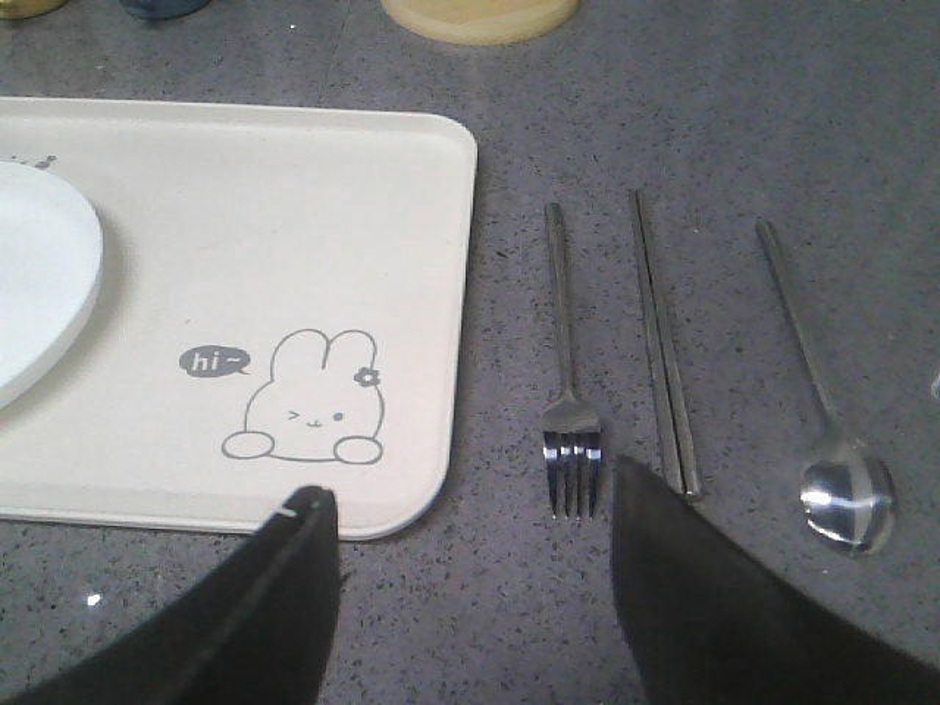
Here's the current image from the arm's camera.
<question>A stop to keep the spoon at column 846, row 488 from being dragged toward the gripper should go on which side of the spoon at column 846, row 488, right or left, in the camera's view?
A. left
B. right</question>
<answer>A.</answer>
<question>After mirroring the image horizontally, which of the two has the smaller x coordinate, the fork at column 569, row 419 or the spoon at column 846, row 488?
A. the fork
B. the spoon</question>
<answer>B.</answer>
